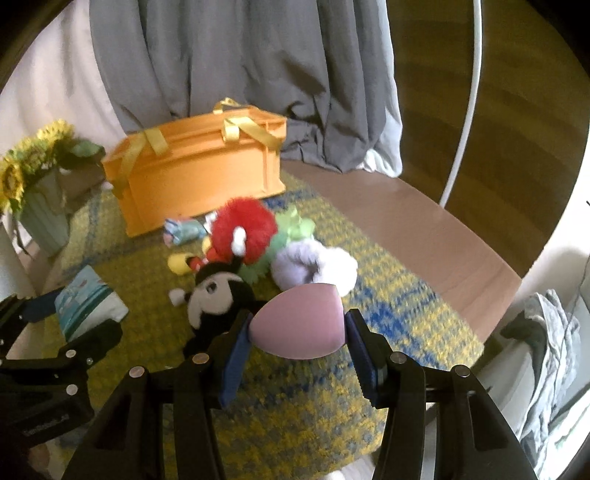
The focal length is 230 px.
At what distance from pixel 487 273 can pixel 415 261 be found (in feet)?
0.506

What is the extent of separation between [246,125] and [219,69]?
9.89 inches

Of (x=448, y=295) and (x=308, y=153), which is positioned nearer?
(x=448, y=295)

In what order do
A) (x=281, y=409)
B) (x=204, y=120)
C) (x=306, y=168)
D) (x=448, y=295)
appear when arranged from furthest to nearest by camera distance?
(x=306, y=168) → (x=204, y=120) → (x=448, y=295) → (x=281, y=409)

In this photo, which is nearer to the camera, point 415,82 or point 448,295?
point 448,295

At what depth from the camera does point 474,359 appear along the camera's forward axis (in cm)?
17.8

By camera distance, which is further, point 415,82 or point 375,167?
point 375,167

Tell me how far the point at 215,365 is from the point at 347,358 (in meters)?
0.154

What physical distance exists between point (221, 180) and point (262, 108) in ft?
1.027

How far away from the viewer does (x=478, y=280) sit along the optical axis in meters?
0.271

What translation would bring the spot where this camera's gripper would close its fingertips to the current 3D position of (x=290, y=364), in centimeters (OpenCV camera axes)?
(-0.7, 6.1, 5.7)

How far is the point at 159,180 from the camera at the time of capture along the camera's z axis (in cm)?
27.6

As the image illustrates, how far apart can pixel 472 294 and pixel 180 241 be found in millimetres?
417

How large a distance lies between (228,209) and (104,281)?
0.219m

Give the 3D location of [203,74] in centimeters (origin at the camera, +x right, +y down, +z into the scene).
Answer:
(-20.1, -38.4, 34.2)

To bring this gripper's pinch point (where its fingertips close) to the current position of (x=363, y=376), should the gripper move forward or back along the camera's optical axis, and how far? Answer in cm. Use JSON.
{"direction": "back", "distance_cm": 5.5}

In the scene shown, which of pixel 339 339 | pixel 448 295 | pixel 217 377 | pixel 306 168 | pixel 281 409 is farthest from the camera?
pixel 306 168

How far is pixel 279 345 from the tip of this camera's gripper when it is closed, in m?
0.032

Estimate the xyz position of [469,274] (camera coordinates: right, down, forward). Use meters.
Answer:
(0.269, 0.032, 0.280)

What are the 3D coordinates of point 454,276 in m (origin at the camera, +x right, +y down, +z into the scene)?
(0.232, 0.032, 0.277)

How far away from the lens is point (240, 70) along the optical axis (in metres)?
0.407

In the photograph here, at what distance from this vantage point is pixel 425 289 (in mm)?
251

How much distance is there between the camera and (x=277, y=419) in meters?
0.147

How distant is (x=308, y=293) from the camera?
0.342 ft

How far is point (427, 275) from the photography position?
275mm

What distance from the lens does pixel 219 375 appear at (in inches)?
2.57

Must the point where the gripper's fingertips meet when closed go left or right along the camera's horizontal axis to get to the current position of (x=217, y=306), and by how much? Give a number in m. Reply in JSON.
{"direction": "left", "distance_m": 0.063}
